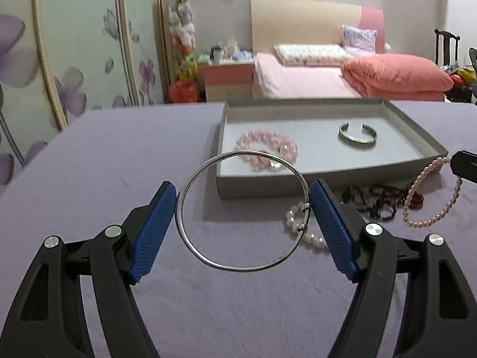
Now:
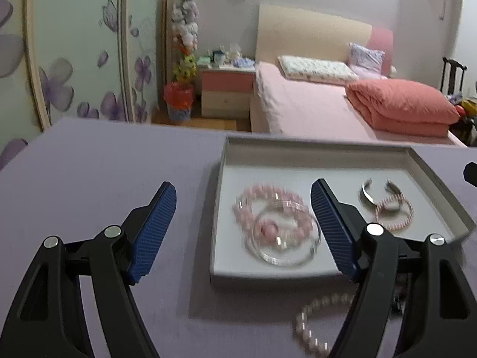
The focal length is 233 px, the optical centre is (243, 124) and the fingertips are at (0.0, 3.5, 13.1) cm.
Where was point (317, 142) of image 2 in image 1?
[304, 99]
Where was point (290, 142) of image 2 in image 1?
[278, 101]
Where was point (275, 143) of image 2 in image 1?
[266, 103]
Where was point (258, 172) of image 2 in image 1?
[254, 125]
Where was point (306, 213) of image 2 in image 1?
[292, 145]
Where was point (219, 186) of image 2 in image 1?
[221, 138]
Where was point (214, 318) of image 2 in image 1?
[222, 220]
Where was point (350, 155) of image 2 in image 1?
[330, 108]
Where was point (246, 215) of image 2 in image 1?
[245, 150]
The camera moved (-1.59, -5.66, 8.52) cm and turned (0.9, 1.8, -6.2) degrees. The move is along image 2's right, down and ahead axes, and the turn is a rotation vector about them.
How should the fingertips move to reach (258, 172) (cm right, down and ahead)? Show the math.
Same point in image 1: (254, 125)
Lens distortion: small
Without the rotation = (254, 125) rotated by (-0.9, -1.8, 6.2) degrees = (246, 129)
Shift in y = 129 − 172 = -43 px
Pixels from centre = 129 − 124 = 5 px
Depth = (focal length × move down − pixels from centre × move ahead) ÷ shift = (233 × (-5.66) − 5 × 8.52) ÷ (-43) = (-1318.78 − 42.6) ÷ (-43) = -1361.38 ÷ (-43) = 31.7 cm
Right of the camera ≈ 2.0 cm
Down from the camera ≈ 6.7 cm
From the fingertips = (right, down, depth) − fingertips = (2.0, 6.7, 31.7) − (0.0, 3.5, 13.1) = (2.0, 3.2, 18.6) cm
Is that point where the fingertips would close? no
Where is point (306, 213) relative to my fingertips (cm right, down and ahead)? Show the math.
Same point in image 1: (292, 145)
Lens distortion: too large to triangulate
Estimated depth ≈ 23.7 cm
Right of the camera ≈ 6.9 cm
Down from the camera ≈ 9.9 cm
From the fingertips = (right, down, depth) − fingertips = (6.9, 9.9, 23.7) − (0.0, 3.5, 13.1) = (6.9, 6.4, 10.6) cm
Is that point where the fingertips would close? no
